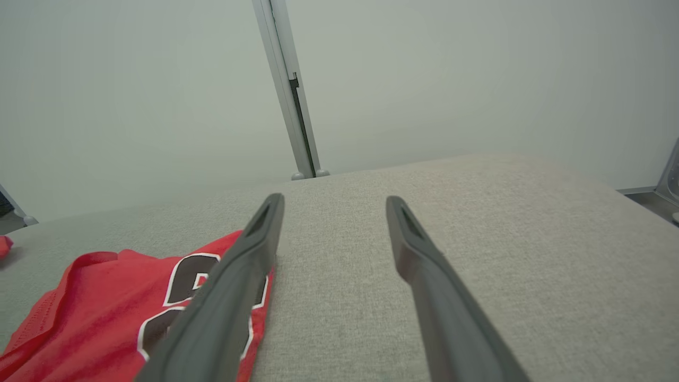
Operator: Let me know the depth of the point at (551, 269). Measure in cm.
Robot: I'd say 20.8 cm.
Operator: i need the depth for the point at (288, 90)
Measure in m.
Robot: I'd estimate 0.638 m.
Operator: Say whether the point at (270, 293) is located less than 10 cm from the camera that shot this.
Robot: nope
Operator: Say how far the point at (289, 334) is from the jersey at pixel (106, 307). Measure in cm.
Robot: Approximately 13.9 cm.
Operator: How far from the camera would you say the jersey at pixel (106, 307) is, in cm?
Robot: 18.7 cm.
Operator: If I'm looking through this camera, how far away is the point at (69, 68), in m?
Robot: 0.611 m.
